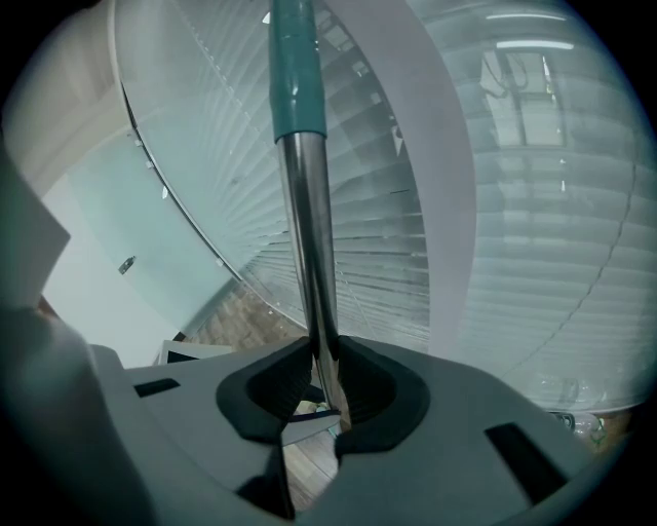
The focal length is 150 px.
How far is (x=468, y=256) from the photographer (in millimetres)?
98

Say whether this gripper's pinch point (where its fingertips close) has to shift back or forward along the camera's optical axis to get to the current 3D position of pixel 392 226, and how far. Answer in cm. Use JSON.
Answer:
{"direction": "forward", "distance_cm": 2.9}

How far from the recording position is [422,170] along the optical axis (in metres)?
0.078

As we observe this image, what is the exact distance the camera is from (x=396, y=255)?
157 millimetres

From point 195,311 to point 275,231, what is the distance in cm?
196.0

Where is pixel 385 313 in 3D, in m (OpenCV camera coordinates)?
(0.107, 0.098, 0.267)

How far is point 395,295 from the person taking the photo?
0.208 meters

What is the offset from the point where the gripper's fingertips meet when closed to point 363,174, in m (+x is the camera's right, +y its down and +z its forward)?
(0.037, -0.122, 0.007)

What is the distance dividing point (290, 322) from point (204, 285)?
135.8 cm

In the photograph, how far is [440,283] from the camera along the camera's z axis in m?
0.129

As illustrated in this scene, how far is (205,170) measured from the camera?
259 millimetres

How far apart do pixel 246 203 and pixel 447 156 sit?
0.997 ft

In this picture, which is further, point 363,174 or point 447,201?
point 363,174

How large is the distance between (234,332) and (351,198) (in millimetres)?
1351

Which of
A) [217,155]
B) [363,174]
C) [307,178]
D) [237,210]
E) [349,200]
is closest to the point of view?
[307,178]

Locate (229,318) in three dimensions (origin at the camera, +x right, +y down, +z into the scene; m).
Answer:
(-0.886, 0.530, 1.226)

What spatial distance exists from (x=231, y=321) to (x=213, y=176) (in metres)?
1.315

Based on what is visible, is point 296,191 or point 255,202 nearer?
point 296,191

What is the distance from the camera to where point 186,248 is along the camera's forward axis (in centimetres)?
136.9

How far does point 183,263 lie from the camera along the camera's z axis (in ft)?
4.468

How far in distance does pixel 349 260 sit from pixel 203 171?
0.375m

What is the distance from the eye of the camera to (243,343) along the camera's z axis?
0.938 meters

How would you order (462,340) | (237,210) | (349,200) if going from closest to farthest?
(349,200), (462,340), (237,210)

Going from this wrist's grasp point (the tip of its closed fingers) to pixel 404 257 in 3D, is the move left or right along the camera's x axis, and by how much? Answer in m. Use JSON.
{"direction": "right", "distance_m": 0.089}

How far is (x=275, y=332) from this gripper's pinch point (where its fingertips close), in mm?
930

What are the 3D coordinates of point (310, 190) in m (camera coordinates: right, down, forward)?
(-0.008, -0.033, 0.070)

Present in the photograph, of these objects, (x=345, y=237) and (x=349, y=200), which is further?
(x=345, y=237)
